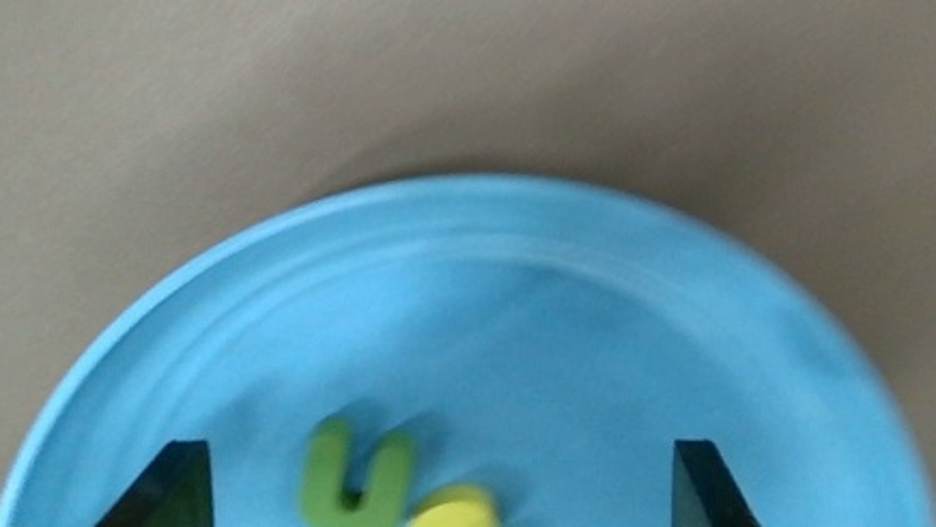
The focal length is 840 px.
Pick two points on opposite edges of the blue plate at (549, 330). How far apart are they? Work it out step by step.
Physical size ≈ 17.0 cm
Edge pixels: (41, 415), (896, 415)
Size in pixels = 896 - 41 = 855 px
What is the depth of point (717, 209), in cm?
19.2
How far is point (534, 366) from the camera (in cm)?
18.7
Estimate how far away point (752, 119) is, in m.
0.19
